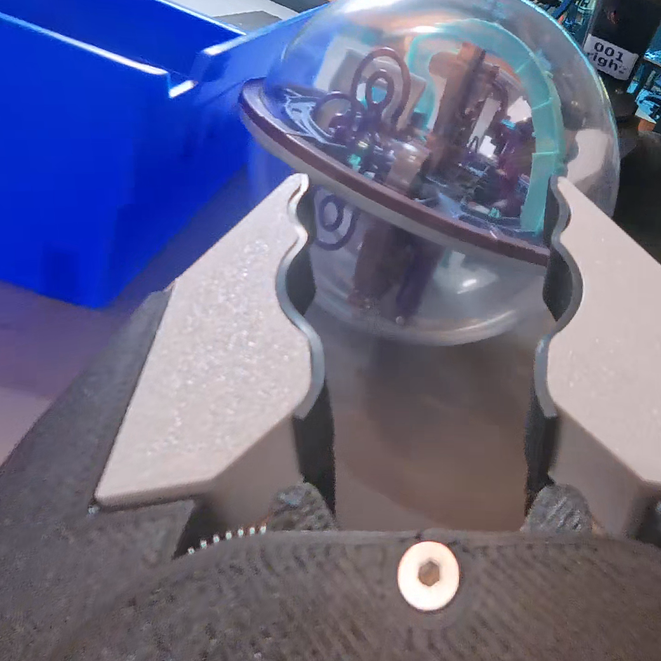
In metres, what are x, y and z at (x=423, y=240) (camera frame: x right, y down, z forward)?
(0.029, -0.028, 0.148)

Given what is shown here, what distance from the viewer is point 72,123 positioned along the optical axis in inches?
6.33

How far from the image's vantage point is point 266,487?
7.5cm

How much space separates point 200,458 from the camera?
74mm

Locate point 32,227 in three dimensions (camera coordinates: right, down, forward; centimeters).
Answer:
(-9.8, -3.9, 19.4)

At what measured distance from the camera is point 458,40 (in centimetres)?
14.3

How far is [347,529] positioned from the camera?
17.9cm

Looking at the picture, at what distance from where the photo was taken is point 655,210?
38.6 cm

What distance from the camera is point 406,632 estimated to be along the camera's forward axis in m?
0.053

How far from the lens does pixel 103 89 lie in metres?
0.150

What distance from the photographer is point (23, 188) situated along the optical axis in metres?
0.182

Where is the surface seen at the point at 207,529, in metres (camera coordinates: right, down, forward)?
(-0.013, 0.022, 0.071)
